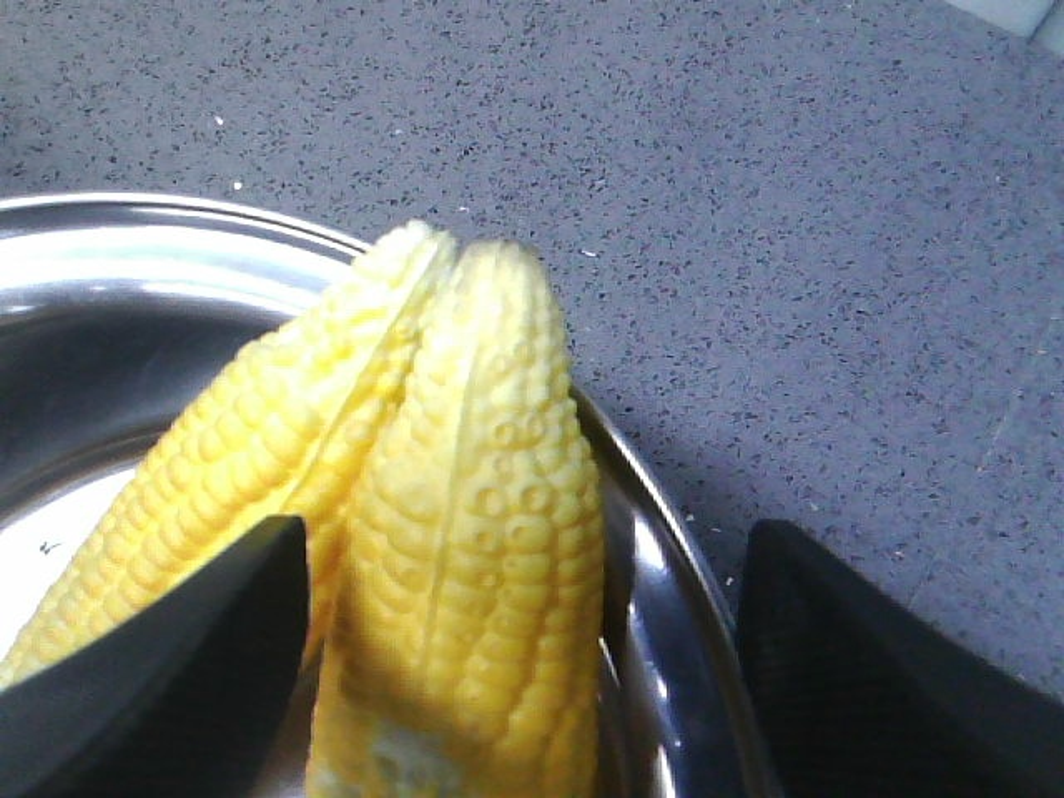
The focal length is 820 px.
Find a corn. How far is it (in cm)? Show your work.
Pixel: (459, 664)
Edge pixels: (349, 518), (601, 527)
Size in the image = √((601 − 349)² + (527 − 518)²) = 252 px
Physical size ≈ 3.9 cm
Distance = focal length × physical size ÷ size in the image = 820 × 3.9 ÷ 252 = 12.7 cm
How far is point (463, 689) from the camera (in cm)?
11.8
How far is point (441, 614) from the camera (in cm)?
11.6
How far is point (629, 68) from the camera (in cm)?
35.9
